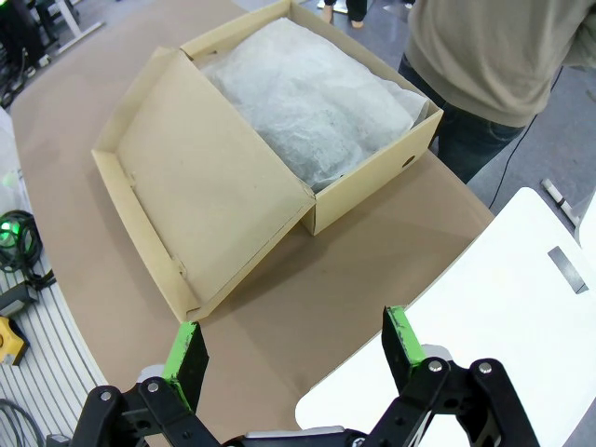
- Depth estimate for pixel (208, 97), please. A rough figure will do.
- 405 mm
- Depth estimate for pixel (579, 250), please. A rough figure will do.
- 292 mm
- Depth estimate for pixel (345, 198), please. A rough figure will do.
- 409 mm
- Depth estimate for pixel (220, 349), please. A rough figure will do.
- 402 mm
